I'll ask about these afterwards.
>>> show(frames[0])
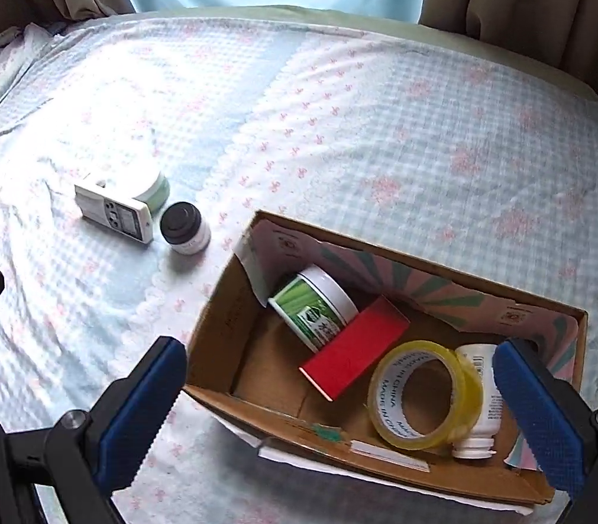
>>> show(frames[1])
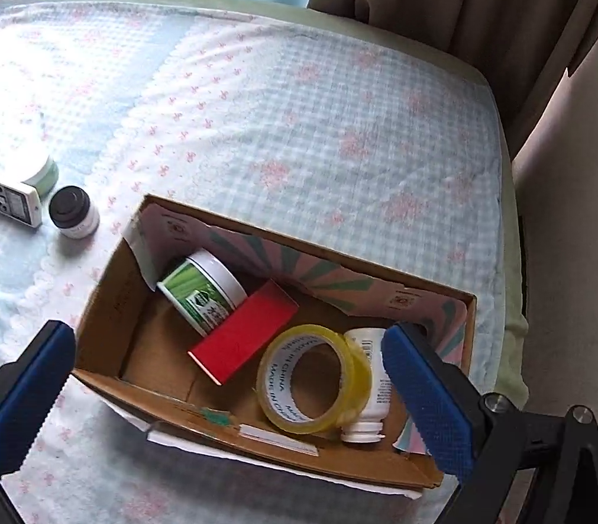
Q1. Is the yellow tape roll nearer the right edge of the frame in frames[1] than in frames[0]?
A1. No.

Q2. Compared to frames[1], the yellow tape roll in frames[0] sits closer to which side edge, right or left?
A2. Right.

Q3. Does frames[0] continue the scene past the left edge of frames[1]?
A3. Yes.

